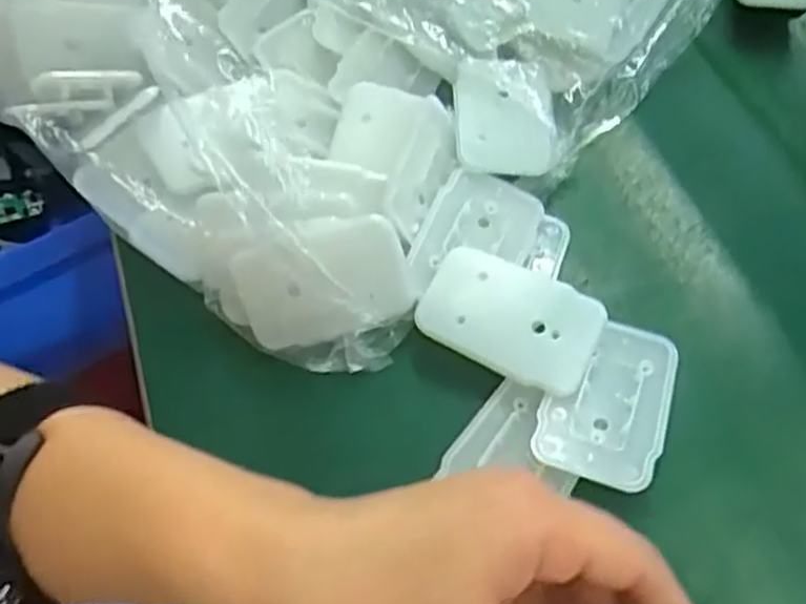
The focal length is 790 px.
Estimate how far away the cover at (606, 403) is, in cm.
29.6
